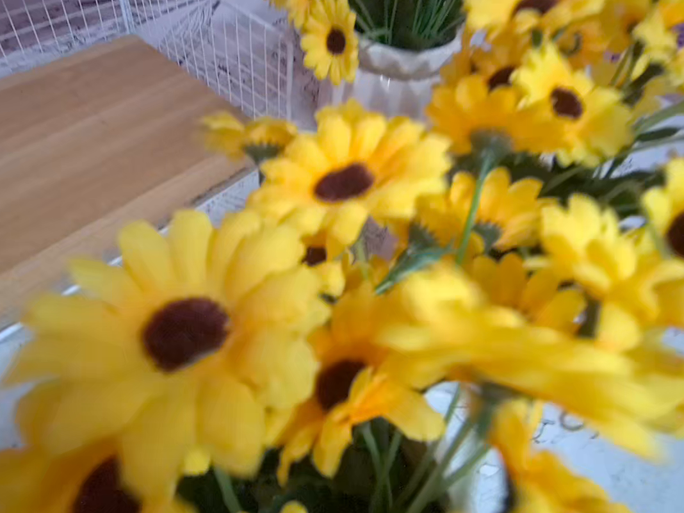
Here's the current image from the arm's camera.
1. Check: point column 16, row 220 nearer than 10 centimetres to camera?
No
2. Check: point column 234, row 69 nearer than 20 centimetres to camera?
No
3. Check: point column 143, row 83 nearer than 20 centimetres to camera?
No
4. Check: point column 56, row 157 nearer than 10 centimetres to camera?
No
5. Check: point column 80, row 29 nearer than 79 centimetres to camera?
Yes
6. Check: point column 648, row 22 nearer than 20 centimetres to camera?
Yes
